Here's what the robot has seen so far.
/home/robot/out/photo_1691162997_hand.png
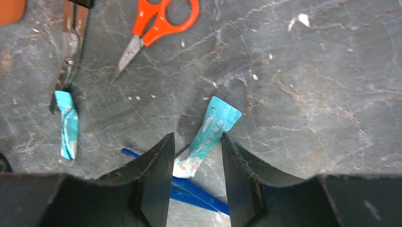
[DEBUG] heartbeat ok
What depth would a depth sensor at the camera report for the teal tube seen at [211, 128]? 148 mm.
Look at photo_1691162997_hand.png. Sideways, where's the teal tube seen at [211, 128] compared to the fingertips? Right 10 mm.
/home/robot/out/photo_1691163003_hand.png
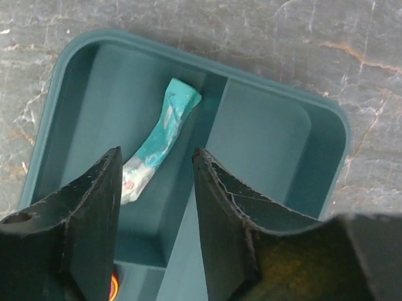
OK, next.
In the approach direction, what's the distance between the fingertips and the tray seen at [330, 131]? 30 mm.
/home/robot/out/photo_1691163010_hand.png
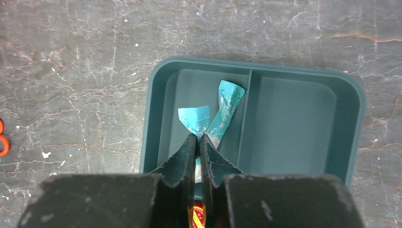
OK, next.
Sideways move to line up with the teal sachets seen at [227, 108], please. Right 25 mm.
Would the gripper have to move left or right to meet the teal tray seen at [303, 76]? Right.
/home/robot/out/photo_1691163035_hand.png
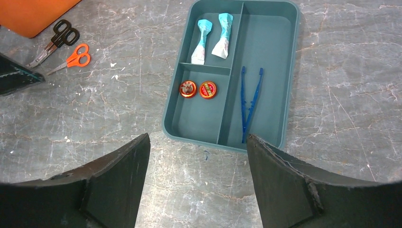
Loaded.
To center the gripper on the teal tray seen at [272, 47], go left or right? Right.
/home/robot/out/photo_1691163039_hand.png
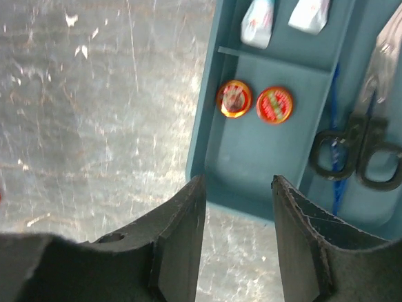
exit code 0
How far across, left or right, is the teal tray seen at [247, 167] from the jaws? Right 6 mm.
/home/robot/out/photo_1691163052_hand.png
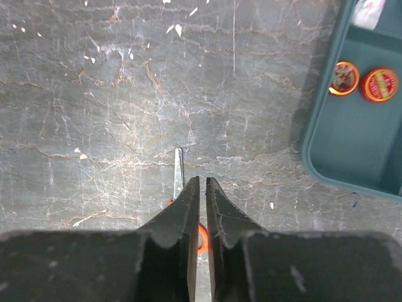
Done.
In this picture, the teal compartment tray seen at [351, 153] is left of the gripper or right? Right.
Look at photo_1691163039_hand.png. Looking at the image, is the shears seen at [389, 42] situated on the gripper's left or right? Right.
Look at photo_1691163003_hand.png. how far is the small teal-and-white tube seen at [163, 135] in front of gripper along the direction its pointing 21 mm.
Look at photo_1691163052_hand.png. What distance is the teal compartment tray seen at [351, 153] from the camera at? 215 mm.
